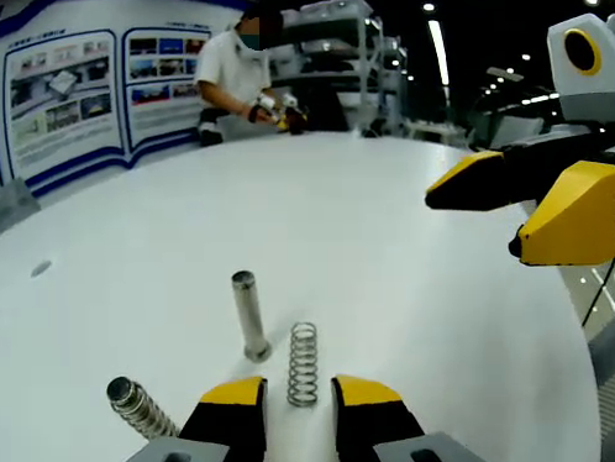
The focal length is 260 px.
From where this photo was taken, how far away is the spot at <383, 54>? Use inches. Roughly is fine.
approx. 102 inches
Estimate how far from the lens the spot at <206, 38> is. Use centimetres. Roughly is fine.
approx. 196 centimetres
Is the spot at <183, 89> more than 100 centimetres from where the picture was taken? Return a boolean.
true
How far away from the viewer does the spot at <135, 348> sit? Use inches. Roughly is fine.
approx. 5 inches
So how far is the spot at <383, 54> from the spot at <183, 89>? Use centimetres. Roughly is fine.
approx. 231 centimetres
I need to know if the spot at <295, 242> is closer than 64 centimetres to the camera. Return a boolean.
true
